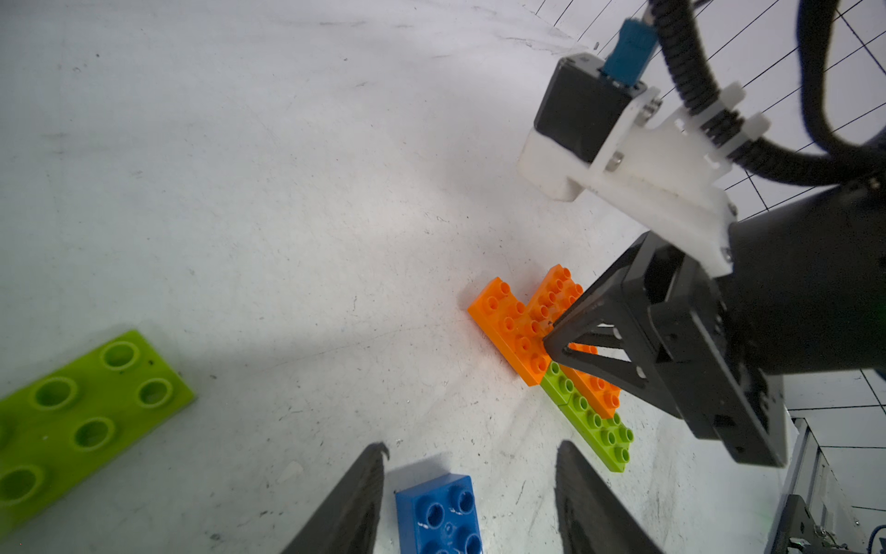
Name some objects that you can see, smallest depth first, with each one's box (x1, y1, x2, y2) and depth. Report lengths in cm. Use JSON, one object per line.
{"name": "blue toy brick", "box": [395, 474, 482, 554], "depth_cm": 13.3}
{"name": "orange toy brick", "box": [468, 277, 551, 386], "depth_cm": 19.2}
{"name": "green toy brick", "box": [560, 392, 634, 472], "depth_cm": 21.5}

